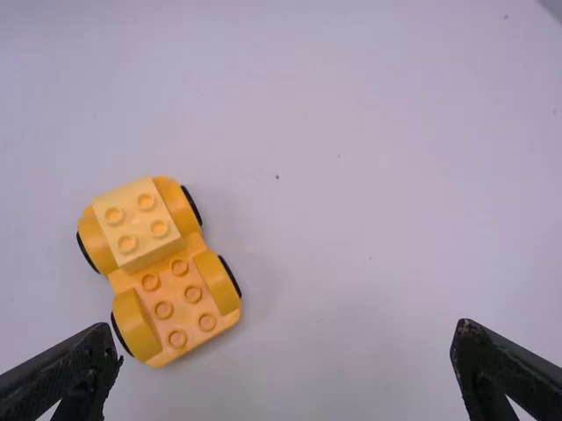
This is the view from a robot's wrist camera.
finger-to-lighter yellow brick gap: 11 centimetres.
fingertip-to-car lateral offset: 6 centimetres to the left.
fingers to the car forward along the gripper's pointing direction: 7 centimetres.
